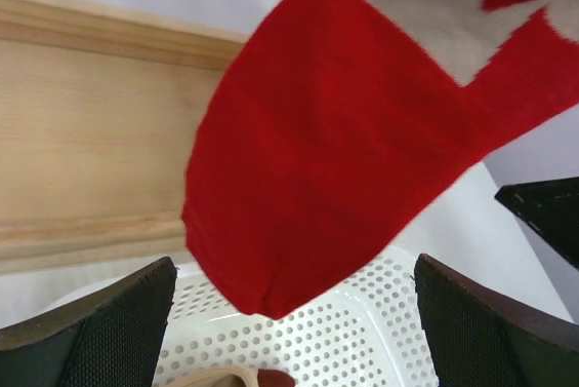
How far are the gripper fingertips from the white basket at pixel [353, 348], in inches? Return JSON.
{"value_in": 10.8}

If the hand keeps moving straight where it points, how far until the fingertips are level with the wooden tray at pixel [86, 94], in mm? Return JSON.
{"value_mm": 242}

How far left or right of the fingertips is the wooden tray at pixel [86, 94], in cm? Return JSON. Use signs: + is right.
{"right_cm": -19.3}

